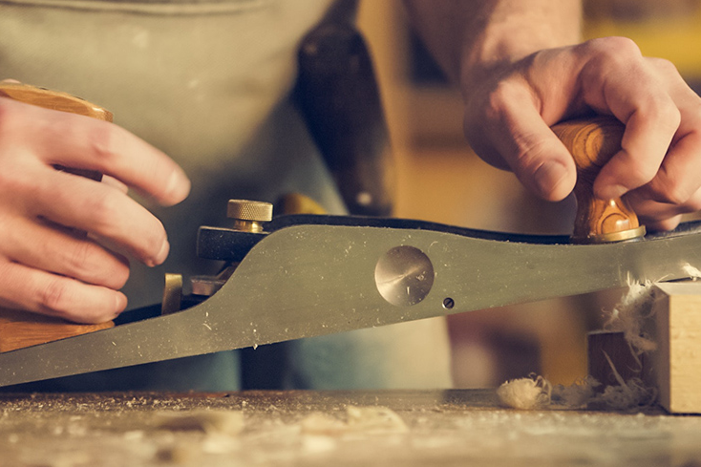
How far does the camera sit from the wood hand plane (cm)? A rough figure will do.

41

